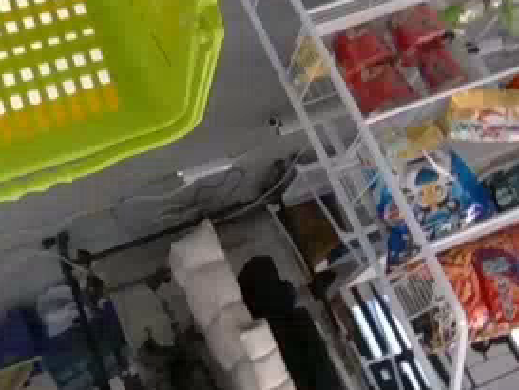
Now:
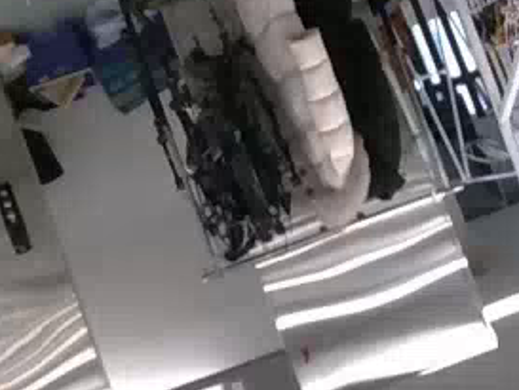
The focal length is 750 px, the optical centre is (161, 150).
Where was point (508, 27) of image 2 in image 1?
[443, 332]
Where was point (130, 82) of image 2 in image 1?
[79, 371]
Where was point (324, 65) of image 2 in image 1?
[273, 354]
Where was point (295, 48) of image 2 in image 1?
[245, 338]
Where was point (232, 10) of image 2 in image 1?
[182, 301]
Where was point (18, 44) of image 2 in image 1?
out of view
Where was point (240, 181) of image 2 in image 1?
out of view
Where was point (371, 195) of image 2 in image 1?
out of view
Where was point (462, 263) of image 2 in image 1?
out of view
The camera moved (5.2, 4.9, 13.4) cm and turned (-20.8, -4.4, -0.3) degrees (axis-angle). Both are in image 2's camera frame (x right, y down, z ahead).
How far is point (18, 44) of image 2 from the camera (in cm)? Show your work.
Same point in image 1: out of view, so can't triangulate
Depth by eye: about 410.8 cm
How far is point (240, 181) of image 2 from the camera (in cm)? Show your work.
Same point in image 1: out of view, so can't triangulate
Depth by eye: about 322.3 cm
